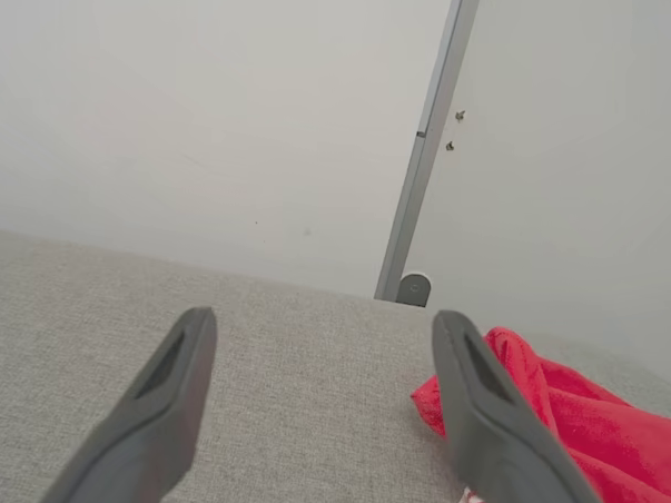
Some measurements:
For this image, determine the depth of the spot at (189, 82). Answer in mm. Roughly is fine. Answer in a sentence.
The distance between the lens and the spot at (189, 82) is 542 millimetres.

Camera-to-spot at (194, 167) range, in mm? Roughly is fine. Answer in a sentence.
The spot at (194, 167) has a depth from the camera of 583 millimetres.

Is the gap between the camera and the spot at (385, 163) smaller than 200 millimetres? (Y/N)
N

What's the distance from my viewpoint to the spot at (117, 286), in mm? Roughly is fine. Answer in a sentence.
Along the camera's viewing axis, the spot at (117, 286) is 397 millimetres out.

Depth check: is the spot at (145, 92) in front of the spot at (649, 185) from the camera's point of view? (Y/N)
Y

